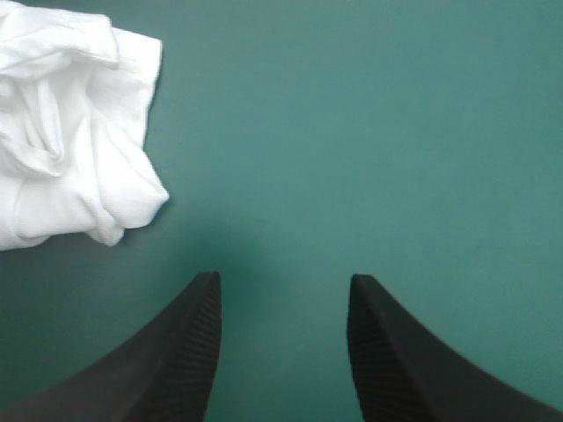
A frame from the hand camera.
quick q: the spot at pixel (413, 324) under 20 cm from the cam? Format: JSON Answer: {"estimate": true}
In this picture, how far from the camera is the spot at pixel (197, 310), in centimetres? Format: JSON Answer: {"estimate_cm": 9.5}
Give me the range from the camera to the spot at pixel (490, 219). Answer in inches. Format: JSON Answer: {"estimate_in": 11.8}
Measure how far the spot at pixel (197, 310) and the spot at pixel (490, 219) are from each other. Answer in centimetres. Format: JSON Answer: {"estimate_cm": 26.1}
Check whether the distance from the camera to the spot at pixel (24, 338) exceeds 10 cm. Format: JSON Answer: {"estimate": true}
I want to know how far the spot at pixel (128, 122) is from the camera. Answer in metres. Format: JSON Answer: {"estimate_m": 0.260}
